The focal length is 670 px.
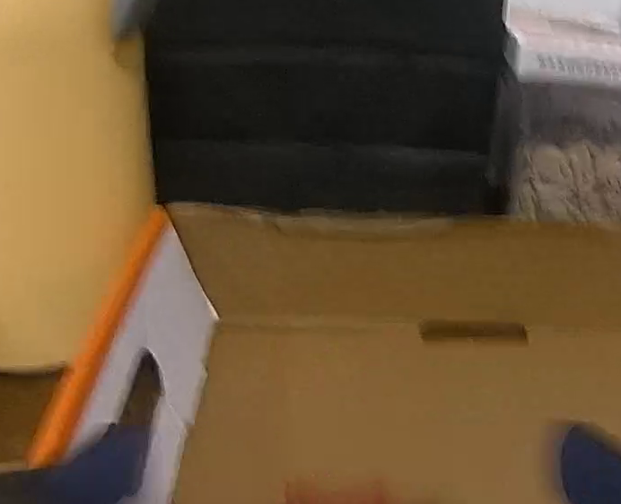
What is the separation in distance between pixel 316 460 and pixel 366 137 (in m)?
0.224

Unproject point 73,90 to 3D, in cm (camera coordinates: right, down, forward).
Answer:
(-10.5, -7.1, 27.6)

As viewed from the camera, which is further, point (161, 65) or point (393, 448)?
point (161, 65)

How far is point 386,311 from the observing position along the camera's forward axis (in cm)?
35.2

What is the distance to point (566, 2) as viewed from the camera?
1.593 ft

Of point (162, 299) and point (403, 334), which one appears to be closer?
point (162, 299)

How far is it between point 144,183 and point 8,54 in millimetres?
106

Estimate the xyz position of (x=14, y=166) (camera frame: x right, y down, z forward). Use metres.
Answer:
(-0.132, -0.038, 0.276)

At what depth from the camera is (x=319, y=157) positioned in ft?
1.423

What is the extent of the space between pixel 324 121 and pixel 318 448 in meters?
0.220

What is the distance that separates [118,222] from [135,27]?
0.315 feet

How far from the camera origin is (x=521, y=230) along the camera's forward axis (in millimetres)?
322

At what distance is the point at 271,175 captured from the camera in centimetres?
44.2

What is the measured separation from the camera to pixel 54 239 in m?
0.298

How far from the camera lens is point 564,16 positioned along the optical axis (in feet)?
1.458

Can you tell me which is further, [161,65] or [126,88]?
[161,65]

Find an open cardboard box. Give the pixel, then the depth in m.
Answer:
(442, 283), 0.341 m

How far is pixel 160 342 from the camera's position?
0.282 meters
